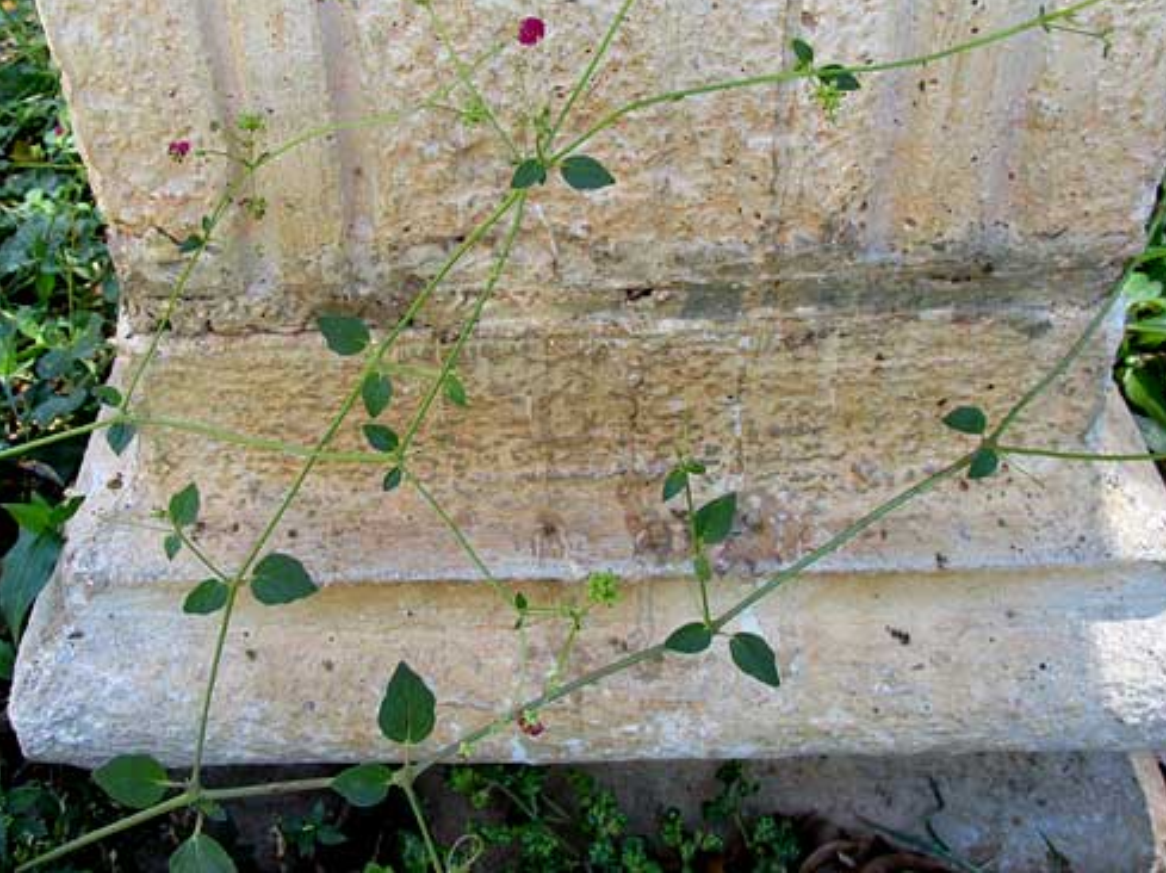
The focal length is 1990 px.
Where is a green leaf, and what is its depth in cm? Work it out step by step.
Location: (25, 576)
Edges: (10, 635), (41, 533)
Apparent size = √((41 − 10)² + (635 − 533)²) = 107 px
Actual size ≈ 4.5 cm
Depth = focal length × actual size ÷ apparent size = 1990 × 4.5 ÷ 107 = 83.7 cm
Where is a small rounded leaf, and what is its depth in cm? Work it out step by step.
Location: (406, 707)
Edges: (406, 664), (406, 743)
Apparent size = 743 − 664 = 79 px
Actual size ≈ 2.7 cm
Depth = focal length × actual size ÷ apparent size = 1990 × 2.7 ÷ 79 = 68.0 cm
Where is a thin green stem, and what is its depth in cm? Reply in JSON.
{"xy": [871, 65], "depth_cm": 72.7}
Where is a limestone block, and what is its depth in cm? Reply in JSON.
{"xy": [842, 633], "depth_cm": 81.8}
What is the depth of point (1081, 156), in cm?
75.7
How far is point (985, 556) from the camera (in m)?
0.815
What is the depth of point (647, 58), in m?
0.726
